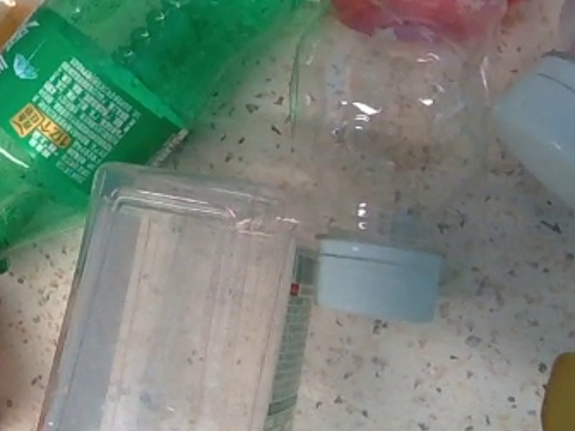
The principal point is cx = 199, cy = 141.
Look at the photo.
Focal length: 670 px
Tell me where the green bottle is, measured from the fingertips: x, y, z in inches, camera axes x right, y down, z forward.
(-1.0, -2.1, 3.7)
